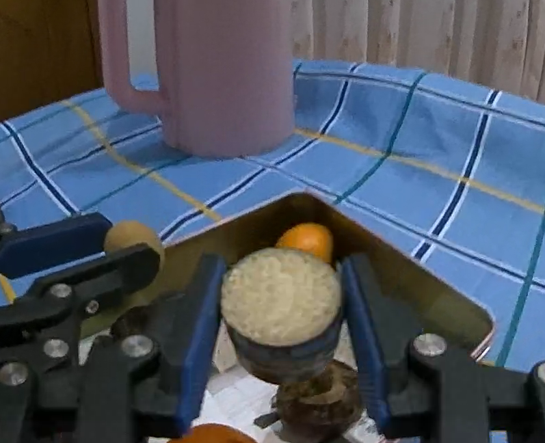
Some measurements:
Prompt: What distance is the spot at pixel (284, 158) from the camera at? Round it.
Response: 39 cm

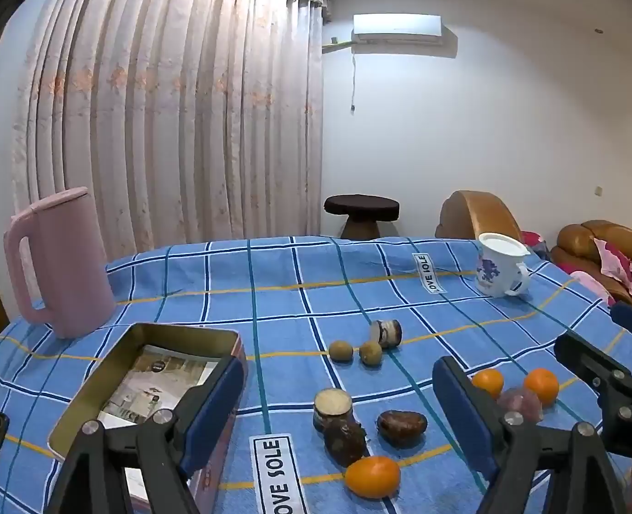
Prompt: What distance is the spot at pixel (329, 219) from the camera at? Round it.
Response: 275 cm

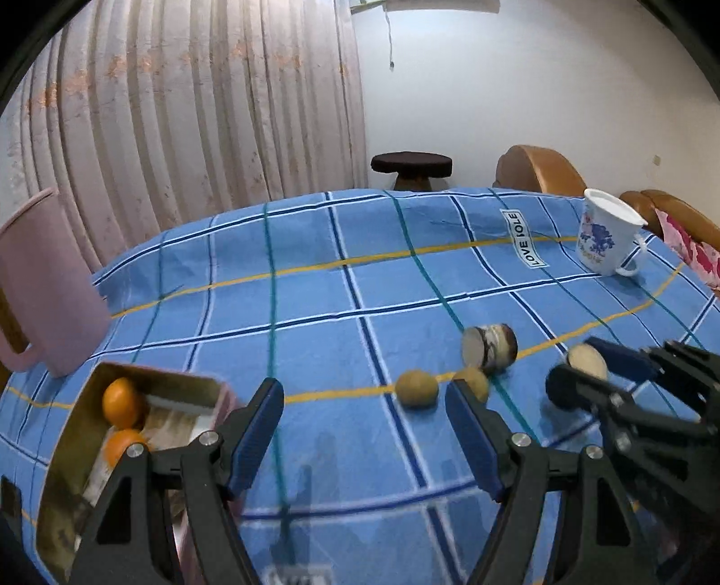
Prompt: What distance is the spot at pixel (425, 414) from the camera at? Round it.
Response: 16 cm

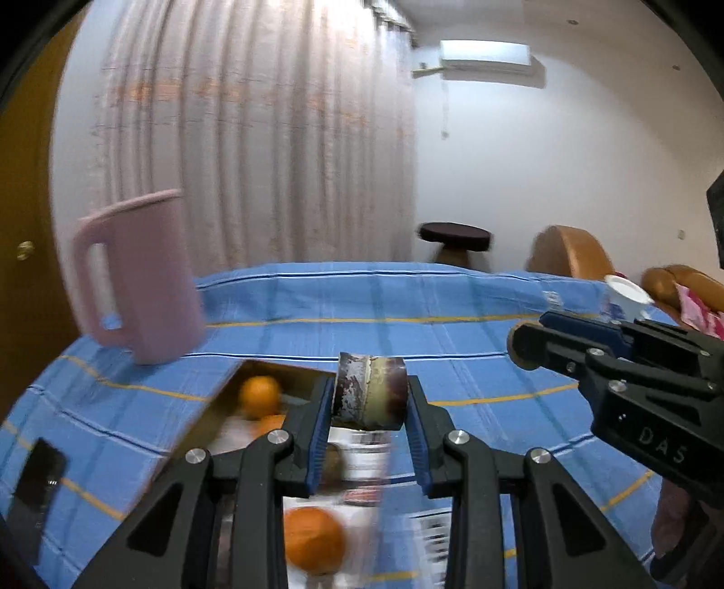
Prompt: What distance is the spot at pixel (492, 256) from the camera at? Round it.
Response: 242 cm

